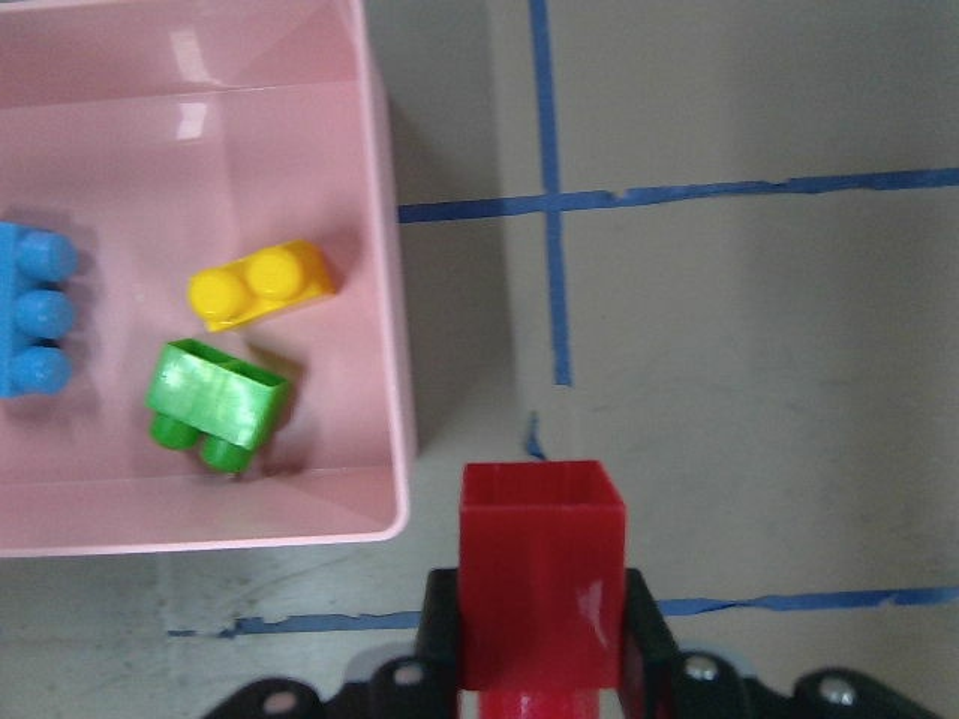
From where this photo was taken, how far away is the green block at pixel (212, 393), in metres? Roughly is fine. 0.37 m.
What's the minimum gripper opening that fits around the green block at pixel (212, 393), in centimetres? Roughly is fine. 7 cm.
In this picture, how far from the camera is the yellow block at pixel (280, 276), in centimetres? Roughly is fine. 34 cm.
